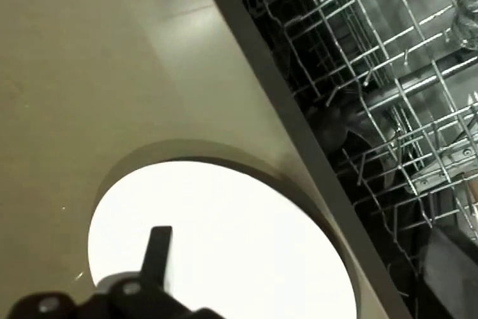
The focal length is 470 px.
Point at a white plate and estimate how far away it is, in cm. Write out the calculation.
Position in the image: (246, 249)
Edges: (99, 202), (354, 296)
Span in the image = sqrt((354 - 99)**2 + (296 - 202)**2) = 272 px
Actual span ~ 18.7 cm
Depth = focal length * actual span / span in the image = 470 * 18.7 / 272 = 32.3 cm
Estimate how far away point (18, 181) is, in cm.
38.5
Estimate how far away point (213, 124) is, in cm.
29.2
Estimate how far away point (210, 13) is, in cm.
26.5
